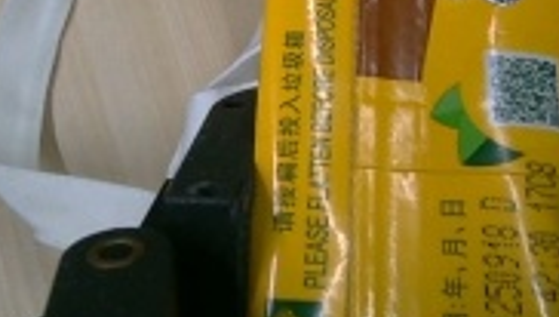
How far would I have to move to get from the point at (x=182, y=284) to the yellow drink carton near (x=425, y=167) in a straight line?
approx 0.031 m
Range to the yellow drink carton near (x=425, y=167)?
Somewhere near 0.081 m.
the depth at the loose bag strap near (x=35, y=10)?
Its depth is about 0.264 m.
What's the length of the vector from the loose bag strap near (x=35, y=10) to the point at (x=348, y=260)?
Somewhere around 0.222 m.
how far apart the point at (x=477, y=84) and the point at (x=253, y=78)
Close to 0.151 m.
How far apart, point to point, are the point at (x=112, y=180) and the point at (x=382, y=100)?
Somewhere around 0.199 m.
